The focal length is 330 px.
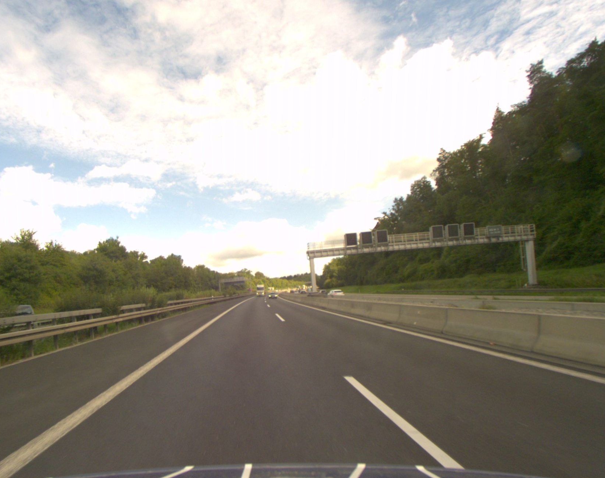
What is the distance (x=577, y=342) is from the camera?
7.25m

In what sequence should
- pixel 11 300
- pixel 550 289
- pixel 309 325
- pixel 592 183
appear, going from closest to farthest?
1. pixel 11 300
2. pixel 309 325
3. pixel 550 289
4. pixel 592 183

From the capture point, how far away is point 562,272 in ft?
161

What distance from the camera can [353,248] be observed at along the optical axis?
43.9 metres

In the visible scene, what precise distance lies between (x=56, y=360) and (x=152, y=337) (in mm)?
4494

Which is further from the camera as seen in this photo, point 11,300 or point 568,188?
point 568,188

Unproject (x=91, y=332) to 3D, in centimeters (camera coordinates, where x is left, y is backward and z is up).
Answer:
(885, -1237, -384)

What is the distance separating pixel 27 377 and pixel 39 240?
53884 mm

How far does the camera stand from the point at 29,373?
6282 millimetres

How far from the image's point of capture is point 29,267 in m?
35.5

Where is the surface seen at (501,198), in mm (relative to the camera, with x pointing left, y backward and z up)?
(-40825, -80932, 7489)

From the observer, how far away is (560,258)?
2251 inches

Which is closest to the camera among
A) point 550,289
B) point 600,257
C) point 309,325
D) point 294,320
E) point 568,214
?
point 309,325

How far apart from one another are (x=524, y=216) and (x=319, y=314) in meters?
58.6

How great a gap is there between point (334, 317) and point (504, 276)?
44.9 meters

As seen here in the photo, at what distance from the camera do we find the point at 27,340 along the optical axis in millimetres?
8098

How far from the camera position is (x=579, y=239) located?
2033 inches

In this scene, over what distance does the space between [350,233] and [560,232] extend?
119ft

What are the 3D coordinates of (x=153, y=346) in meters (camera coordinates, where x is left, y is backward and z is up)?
(4.95, -10.00, -3.49)

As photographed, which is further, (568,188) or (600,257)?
(568,188)

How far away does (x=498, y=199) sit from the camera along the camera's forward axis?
263 feet

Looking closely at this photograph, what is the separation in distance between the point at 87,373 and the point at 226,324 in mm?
10338

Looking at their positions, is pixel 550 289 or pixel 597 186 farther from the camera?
pixel 597 186
